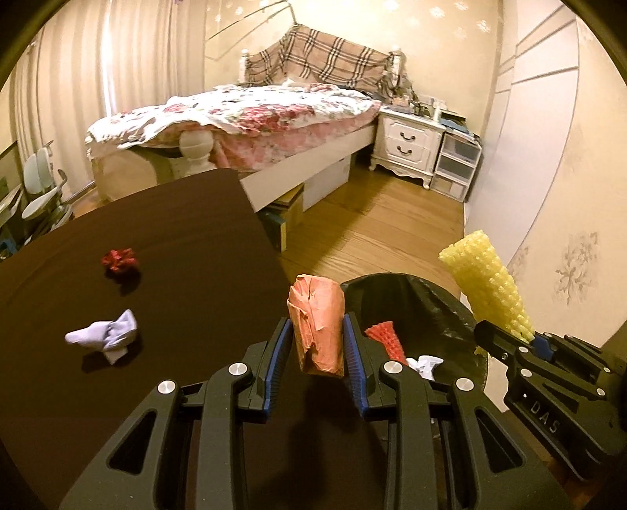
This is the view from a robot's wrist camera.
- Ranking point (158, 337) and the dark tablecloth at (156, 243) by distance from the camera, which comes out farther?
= dark tablecloth at (156, 243)
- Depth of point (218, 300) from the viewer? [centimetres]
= 17.8
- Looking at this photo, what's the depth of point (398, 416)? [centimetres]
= 5.5
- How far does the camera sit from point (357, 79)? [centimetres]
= 160.1
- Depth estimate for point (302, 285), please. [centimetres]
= 12.4
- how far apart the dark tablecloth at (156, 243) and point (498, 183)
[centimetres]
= 123.2
